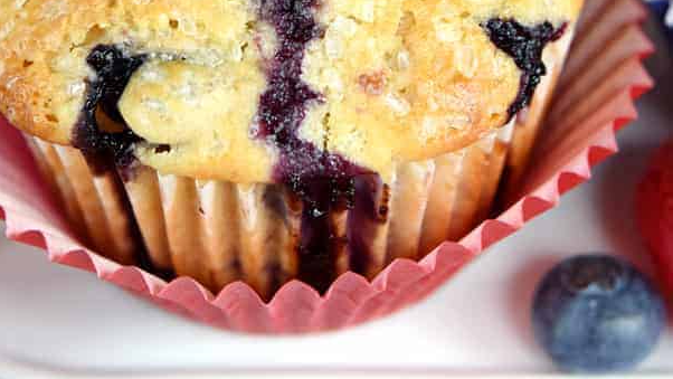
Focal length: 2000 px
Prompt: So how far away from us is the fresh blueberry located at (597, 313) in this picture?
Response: 22 cm

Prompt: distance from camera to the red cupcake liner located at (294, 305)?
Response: 22 cm

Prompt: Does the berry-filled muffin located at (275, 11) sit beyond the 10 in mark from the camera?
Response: no

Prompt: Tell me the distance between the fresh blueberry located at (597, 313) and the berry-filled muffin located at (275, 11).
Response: 5 cm

